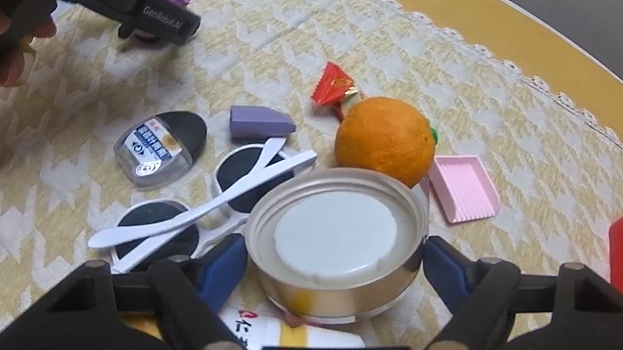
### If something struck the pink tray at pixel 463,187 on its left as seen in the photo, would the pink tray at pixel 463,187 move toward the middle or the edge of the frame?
the edge

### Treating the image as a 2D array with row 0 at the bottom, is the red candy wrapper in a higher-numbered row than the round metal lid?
yes

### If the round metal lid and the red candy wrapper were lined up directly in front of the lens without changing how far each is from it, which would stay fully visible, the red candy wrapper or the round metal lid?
the round metal lid

